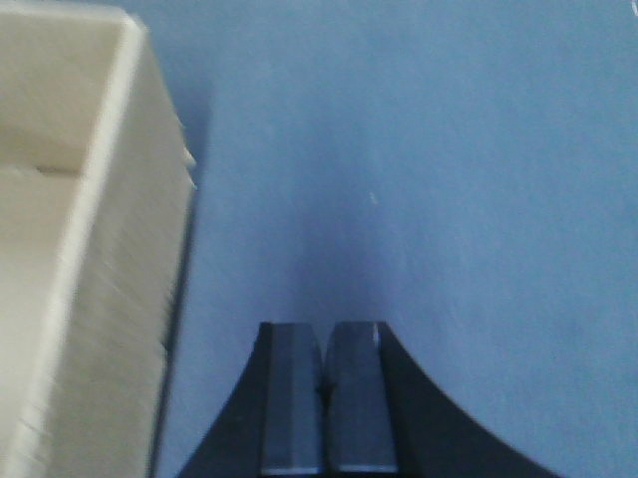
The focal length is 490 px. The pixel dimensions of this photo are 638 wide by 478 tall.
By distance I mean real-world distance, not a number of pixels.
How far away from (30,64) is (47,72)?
0.034 ft

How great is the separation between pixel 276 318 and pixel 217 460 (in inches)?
12.64

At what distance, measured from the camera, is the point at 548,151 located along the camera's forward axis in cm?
45.9

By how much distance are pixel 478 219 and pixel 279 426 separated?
0.38m

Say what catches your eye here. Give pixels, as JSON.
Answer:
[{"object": "carton", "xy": [81, 249]}]

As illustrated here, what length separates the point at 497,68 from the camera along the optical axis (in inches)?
19.99

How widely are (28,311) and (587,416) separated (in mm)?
416

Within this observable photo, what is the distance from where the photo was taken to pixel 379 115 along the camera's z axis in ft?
1.58

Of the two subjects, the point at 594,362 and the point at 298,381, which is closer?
the point at 298,381

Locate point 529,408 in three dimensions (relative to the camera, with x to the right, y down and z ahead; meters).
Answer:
(0.154, 0.135, 0.358)

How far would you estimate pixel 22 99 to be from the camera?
341 millimetres

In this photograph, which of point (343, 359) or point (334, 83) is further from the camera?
point (334, 83)

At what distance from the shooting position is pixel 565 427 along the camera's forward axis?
0.35m

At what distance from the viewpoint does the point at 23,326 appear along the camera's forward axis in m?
0.36

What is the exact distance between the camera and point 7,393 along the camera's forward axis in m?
0.34

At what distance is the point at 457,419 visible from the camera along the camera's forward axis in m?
0.07

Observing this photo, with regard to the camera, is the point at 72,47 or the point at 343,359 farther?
the point at 72,47

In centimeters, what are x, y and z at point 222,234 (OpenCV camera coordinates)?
(-8.1, 1.0, 41.9)
